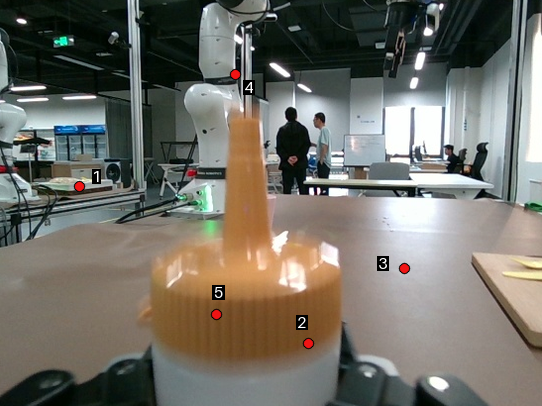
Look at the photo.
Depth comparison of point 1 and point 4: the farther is point 1.
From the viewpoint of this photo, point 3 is 63.8 cm away.
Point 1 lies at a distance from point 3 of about 168.7 cm.
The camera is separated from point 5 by 8.8 cm.
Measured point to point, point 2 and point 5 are 2.3 cm apart.
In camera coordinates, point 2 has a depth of 9.2 cm.
